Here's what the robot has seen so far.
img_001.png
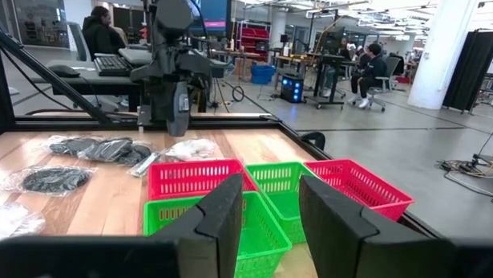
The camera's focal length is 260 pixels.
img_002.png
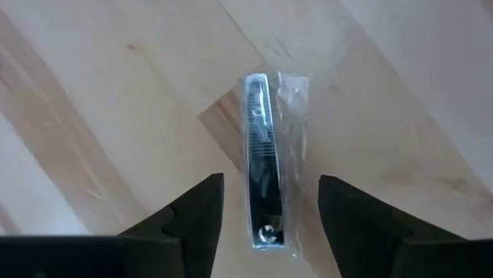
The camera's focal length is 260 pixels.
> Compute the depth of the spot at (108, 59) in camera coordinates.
That's 0.14 m.
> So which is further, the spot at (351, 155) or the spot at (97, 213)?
The spot at (97, 213) is farther.
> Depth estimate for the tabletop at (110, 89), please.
Somewhere near 0.14 m.
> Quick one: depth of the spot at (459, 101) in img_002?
Estimated at 0.11 m.
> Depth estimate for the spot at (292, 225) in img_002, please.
It's about 0.13 m away.
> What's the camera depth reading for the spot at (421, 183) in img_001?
I'd say 2.51 m.
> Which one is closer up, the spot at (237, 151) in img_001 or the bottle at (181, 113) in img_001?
Pretty sure it's the bottle at (181, 113) in img_001.
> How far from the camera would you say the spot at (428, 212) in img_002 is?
That's 0.12 m.
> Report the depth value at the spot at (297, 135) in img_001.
Somewhere near 0.75 m.
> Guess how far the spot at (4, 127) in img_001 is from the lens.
Roughly 0.62 m from the viewpoint.
